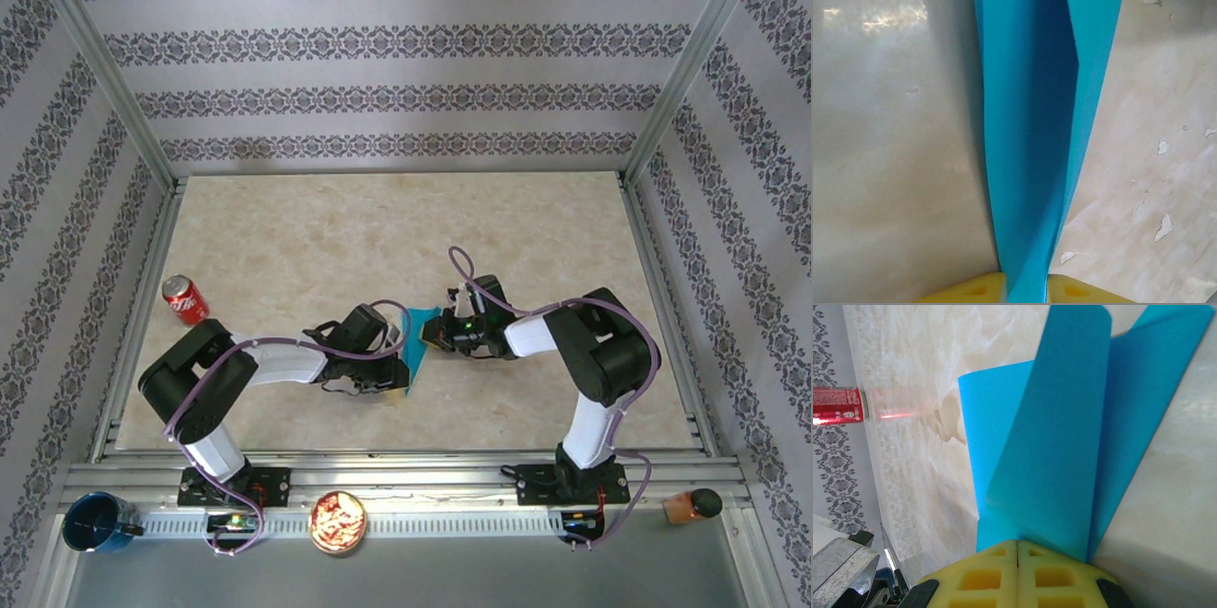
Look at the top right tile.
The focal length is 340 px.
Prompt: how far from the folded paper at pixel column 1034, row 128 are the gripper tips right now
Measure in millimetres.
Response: 45 mm

